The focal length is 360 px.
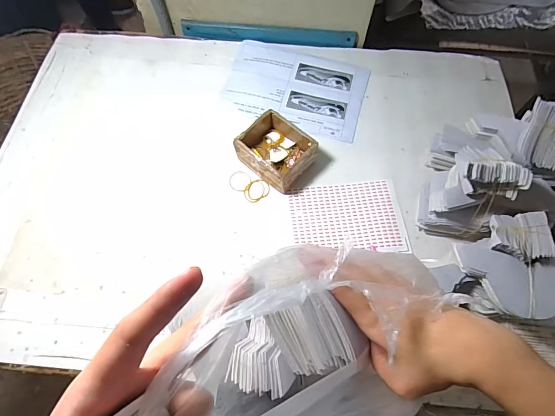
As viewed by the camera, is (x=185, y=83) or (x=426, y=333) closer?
(x=426, y=333)

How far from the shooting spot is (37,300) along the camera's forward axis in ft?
1.85

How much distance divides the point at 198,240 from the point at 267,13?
0.53m

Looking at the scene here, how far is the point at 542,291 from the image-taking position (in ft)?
1.64

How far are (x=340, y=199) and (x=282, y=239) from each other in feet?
0.45

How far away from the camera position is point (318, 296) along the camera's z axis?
325 mm

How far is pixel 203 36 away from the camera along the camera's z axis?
845mm

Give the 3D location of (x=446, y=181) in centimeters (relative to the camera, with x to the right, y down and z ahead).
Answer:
(28.3, -4.4, 61.1)

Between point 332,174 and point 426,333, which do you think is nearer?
point 426,333

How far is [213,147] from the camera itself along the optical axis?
28.07 inches

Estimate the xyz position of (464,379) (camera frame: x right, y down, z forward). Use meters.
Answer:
(0.145, 0.134, 0.284)

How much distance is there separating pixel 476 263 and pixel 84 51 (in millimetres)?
884

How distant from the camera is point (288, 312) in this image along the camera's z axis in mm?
342

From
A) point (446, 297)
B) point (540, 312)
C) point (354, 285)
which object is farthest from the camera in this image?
point (540, 312)

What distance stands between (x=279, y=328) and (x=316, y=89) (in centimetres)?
58.3

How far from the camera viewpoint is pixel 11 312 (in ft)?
1.82

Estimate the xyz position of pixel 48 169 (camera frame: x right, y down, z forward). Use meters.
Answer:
(-0.442, -0.074, 0.678)

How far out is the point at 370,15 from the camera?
30.53 inches

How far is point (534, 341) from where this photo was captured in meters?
0.57

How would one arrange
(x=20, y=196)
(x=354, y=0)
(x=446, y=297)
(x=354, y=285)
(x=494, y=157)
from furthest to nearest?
(x=354, y=0)
(x=20, y=196)
(x=494, y=157)
(x=446, y=297)
(x=354, y=285)

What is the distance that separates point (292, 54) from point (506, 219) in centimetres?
55.2

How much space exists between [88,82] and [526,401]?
880 millimetres

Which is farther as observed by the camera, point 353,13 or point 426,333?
point 353,13
